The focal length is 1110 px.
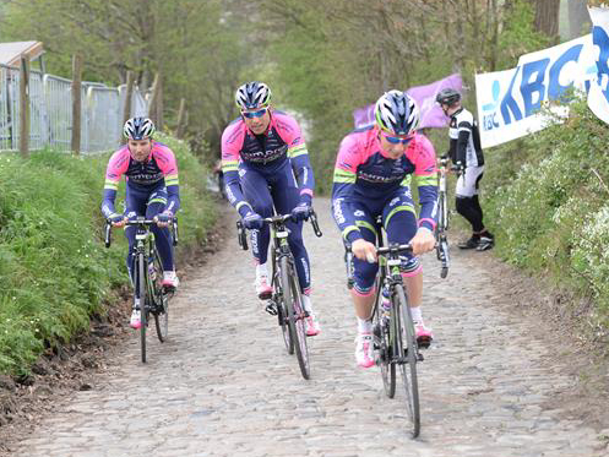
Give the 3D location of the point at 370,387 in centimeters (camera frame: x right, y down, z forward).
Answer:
(48, 115, 803)

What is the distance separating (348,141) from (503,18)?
1471 cm

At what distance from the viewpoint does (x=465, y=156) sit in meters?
14.6

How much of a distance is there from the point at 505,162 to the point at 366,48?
73.1 feet

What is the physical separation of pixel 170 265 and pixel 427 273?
4521 millimetres

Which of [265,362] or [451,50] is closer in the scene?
[265,362]

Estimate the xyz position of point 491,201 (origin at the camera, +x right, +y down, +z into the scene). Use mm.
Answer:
(2863, -412, 17003)

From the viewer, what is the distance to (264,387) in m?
8.23

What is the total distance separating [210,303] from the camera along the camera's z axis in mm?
12855

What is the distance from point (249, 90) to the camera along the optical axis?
912cm

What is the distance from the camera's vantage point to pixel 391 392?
25.0ft

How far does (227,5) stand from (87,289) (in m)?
39.5

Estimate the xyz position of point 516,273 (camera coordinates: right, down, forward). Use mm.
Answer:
(2482, 531, 13042)

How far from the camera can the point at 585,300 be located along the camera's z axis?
385 inches

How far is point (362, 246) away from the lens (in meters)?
6.92

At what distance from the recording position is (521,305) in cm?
1128

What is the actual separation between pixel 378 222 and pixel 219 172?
3864cm

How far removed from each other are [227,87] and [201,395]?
5903 centimetres

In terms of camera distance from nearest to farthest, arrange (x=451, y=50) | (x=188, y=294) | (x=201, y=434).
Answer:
(x=201, y=434) < (x=188, y=294) < (x=451, y=50)

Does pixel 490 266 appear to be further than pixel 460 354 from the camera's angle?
Yes

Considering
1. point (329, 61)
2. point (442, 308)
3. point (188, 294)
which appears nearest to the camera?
point (442, 308)

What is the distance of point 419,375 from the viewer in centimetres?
839

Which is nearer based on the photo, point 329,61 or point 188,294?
point 188,294
